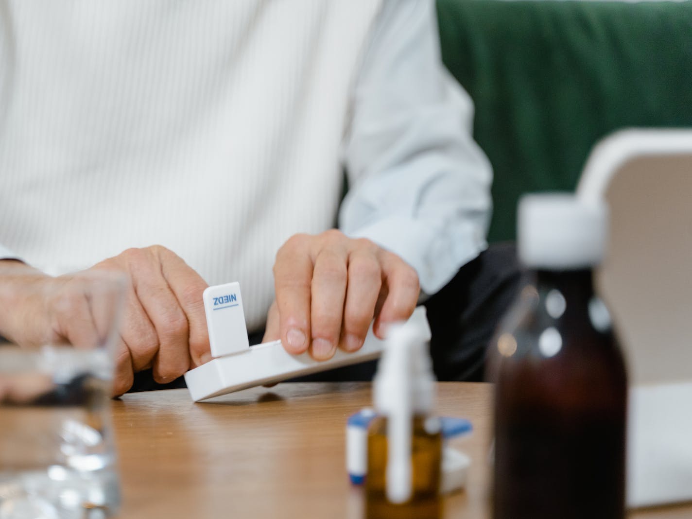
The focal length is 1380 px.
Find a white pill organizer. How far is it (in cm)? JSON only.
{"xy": [260, 356], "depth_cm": 92.5}
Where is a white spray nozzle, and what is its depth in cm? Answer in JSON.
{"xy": [403, 402], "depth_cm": 55.6}
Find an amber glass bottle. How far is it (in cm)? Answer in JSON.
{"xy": [559, 404], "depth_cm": 53.9}
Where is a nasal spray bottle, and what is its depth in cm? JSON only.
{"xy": [404, 441], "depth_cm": 55.9}
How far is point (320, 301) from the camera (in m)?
0.942
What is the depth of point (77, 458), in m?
0.624
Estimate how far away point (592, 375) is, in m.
0.539
